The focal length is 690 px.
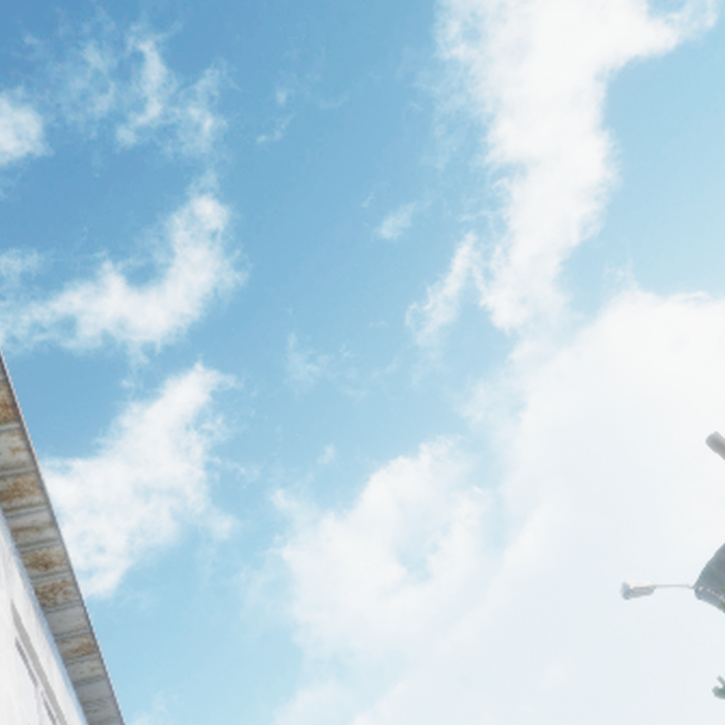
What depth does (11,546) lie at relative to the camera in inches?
225

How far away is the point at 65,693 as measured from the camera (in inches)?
260

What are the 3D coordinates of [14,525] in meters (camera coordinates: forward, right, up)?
(5.82, -3.15, -1.49)

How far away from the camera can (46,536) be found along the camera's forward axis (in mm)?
6025

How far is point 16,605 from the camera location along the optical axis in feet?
16.8

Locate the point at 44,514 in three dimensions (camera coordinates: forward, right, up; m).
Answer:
(5.88, -2.89, -1.40)

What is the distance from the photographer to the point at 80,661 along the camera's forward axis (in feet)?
23.5

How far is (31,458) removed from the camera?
5.52m

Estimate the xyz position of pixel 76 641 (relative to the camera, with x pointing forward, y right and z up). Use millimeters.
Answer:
(6958, -3117, -3054)

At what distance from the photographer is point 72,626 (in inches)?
268

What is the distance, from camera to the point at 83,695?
24.6 ft

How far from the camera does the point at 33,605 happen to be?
19.8 ft
